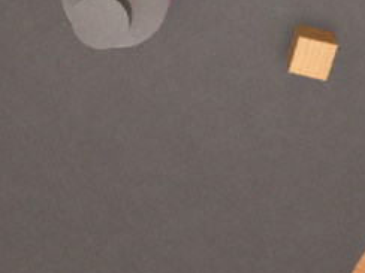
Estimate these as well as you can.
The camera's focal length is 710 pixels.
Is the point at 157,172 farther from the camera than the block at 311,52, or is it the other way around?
The point at 157,172
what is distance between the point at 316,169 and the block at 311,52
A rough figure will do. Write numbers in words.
Eleven centimetres
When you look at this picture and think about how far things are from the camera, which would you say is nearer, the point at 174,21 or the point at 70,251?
The point at 174,21
